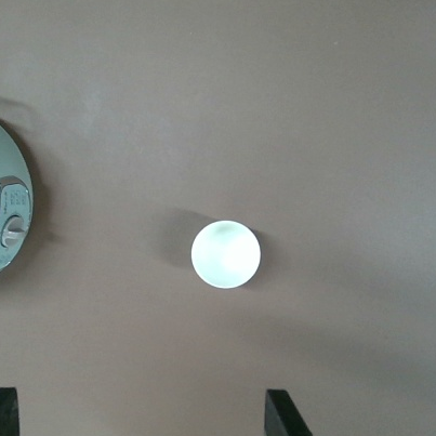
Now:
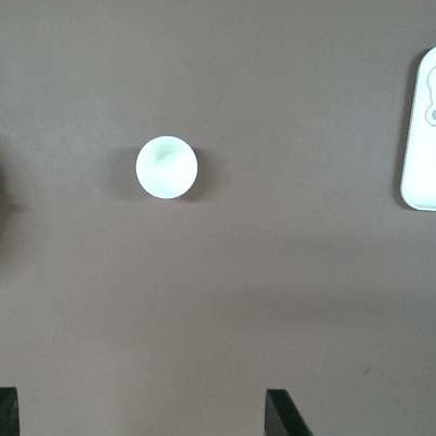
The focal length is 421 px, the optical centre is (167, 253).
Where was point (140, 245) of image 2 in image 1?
[171, 313]
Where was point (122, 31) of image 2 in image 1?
[218, 88]
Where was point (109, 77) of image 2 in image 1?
[190, 132]
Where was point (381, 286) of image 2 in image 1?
[419, 434]
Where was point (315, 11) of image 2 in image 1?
out of view
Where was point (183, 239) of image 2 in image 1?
[219, 321]
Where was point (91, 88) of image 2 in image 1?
[168, 137]
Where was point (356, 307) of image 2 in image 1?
out of view
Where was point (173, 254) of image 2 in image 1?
[204, 333]
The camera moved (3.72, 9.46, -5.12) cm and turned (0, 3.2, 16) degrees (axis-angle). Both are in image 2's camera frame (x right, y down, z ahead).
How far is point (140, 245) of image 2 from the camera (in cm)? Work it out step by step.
Match in image 1: (171, 313)
Lens distortion: small
With the camera's turn undone = (171, 313) rotated by (0, -3.2, -16) degrees = (164, 313)
Disparity in y = 313 - 245 = 68 px
Pixels from centre = 313 - 253 = 60 px
Depth = (focal length * move down - pixels from centre * move ahead) / disparity = (421 * 9.46 - 60 * (-5.12)) / 68 = (3982.66 - (-307.2)) / 68 = 4289.86 / 68 = 63.1 cm
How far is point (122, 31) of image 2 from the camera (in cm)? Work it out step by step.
Match in image 1: (218, 88)
Lens distortion: small
With the camera's turn undone = (218, 88) rotated by (0, -3.2, -16) degrees = (147, 84)
Disparity in y = 84 - 31 = 53 px
Pixels from centre = 84 - 253 = -169 px
Depth = (focal length * move down - pixels from centre * move ahead) / disparity = (421 * 9.46 - (-169) * (-5.12)) / 53 = (3982.66 - 865.28) / 53 = 3117.38 / 53 = 58.8 cm
